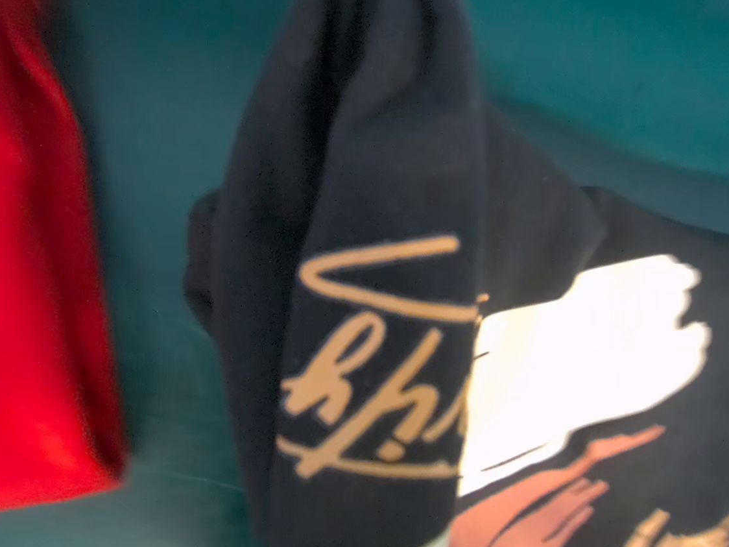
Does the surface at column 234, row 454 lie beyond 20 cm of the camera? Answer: no
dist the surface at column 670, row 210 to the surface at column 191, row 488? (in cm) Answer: approx 21.5 cm
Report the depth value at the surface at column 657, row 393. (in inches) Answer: 7.2 in, roughly.
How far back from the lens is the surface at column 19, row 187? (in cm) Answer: Roughly 12.0 cm from the viewpoint.
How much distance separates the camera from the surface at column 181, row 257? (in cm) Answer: The surface at column 181, row 257 sits about 15.0 cm away.
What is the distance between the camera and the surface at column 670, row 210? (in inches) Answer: The camera is 7.3 in from the surface at column 670, row 210.
